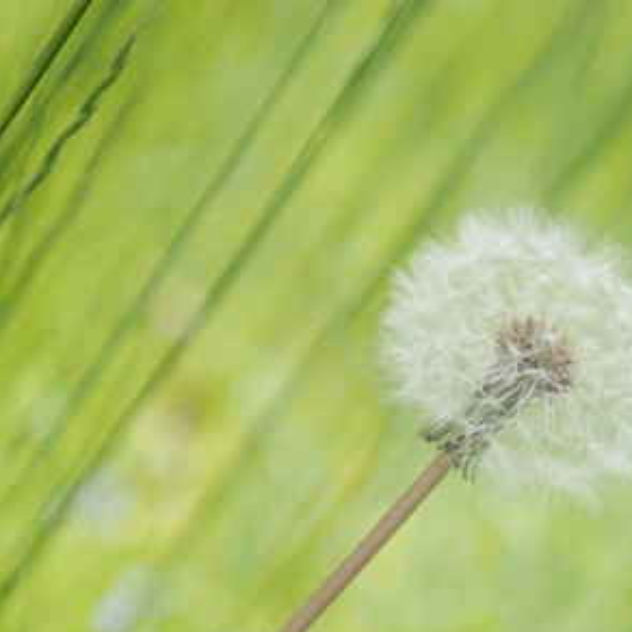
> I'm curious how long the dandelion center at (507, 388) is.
2.1 cm
